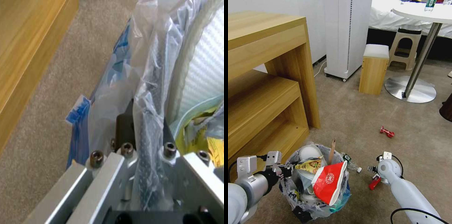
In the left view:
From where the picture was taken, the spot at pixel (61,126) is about 47.4 centimeters away.
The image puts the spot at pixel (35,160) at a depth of 43.7 centimeters.
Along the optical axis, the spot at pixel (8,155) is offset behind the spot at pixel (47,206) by 35.7 centimeters.
